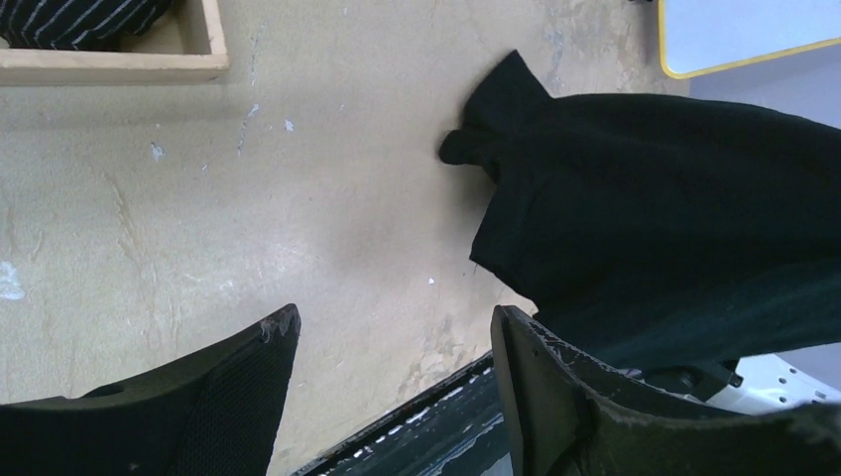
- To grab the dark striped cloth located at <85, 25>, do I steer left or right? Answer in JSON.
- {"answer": "left"}
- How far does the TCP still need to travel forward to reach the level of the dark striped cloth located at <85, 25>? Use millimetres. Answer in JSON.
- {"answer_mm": 74}
